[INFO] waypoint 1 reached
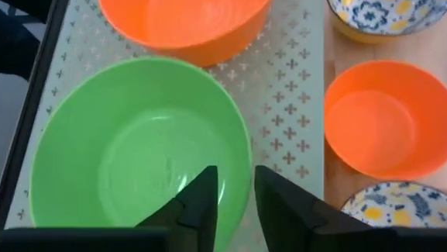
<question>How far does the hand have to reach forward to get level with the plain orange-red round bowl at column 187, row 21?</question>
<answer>Roughly 108 mm.</answer>
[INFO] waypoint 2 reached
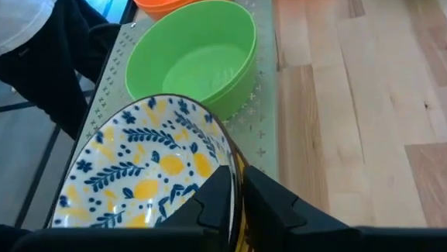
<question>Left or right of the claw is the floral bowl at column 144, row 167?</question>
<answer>Left.</answer>
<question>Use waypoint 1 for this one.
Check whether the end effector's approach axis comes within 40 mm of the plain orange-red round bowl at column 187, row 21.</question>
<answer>No.</answer>
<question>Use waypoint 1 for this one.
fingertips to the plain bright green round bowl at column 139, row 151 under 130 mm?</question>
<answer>Yes.</answer>
